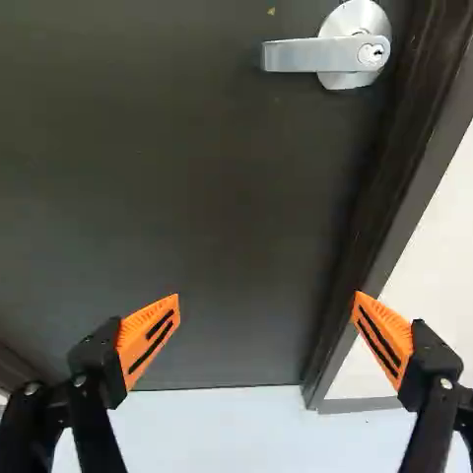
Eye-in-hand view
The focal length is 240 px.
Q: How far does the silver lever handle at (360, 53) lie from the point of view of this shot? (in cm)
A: Estimated at 21.5 cm.
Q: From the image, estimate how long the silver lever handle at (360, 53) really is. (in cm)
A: 12.0 cm or so.
